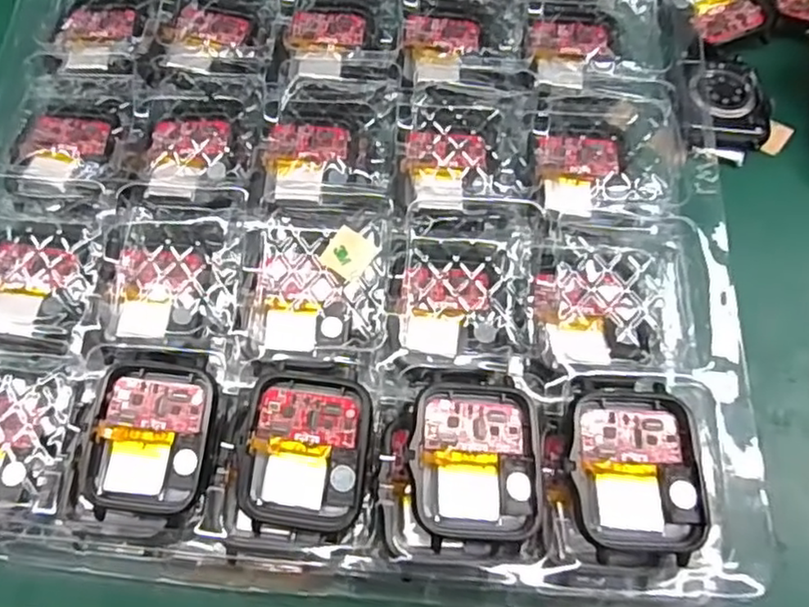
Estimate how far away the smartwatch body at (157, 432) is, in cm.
20.3
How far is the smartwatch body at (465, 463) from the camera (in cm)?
19.5
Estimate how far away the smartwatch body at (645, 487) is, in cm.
19.0
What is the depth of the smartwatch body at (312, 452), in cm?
19.7
